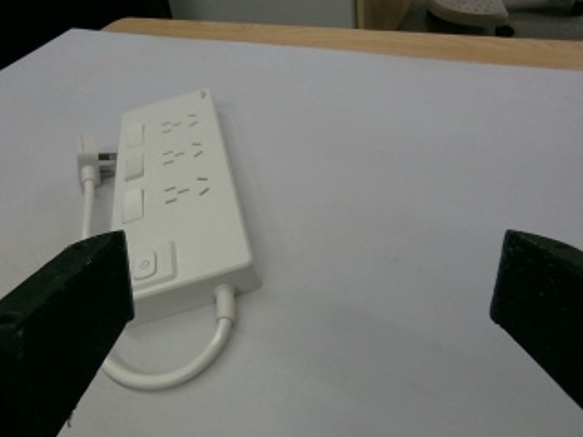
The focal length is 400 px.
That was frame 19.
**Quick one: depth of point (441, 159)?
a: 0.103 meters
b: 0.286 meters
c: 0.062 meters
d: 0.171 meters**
b

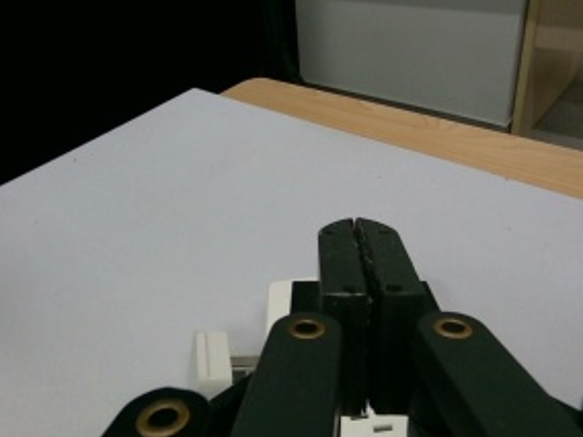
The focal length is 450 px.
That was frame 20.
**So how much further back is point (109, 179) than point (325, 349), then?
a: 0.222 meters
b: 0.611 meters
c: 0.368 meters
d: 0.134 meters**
c

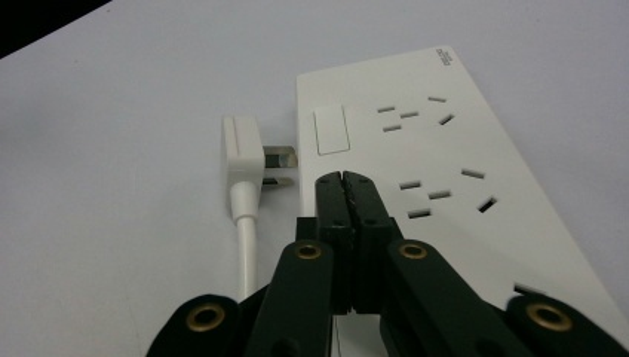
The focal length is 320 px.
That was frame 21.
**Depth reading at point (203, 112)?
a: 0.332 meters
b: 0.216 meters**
b

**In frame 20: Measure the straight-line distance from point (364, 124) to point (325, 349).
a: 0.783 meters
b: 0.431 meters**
b

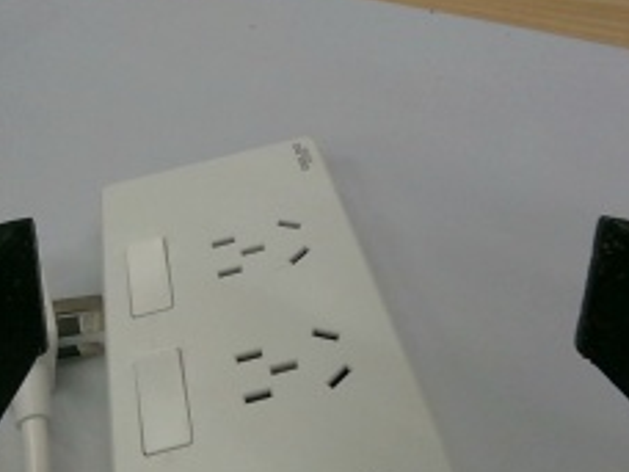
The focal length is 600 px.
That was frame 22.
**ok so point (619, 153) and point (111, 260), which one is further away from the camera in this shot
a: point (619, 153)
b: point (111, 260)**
a

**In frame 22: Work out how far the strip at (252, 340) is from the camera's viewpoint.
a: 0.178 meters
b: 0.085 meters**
a

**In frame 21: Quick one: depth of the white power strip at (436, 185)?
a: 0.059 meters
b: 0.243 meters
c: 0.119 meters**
c

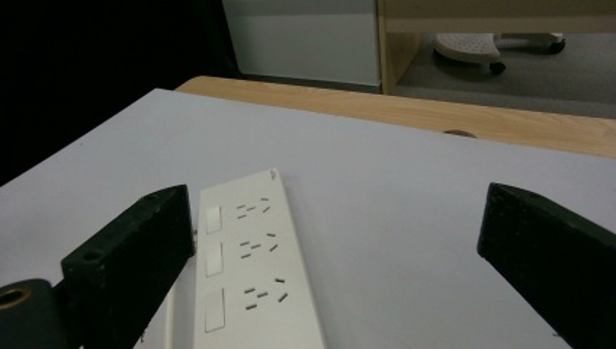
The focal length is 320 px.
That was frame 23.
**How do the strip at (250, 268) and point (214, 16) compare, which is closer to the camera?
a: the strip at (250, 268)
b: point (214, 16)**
a

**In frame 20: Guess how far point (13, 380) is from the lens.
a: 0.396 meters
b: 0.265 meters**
b

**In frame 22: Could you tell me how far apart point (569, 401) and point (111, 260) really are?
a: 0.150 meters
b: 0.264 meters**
a

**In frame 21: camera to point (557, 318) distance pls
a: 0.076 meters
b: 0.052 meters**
b

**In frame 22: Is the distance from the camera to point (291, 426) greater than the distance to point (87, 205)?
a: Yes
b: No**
b

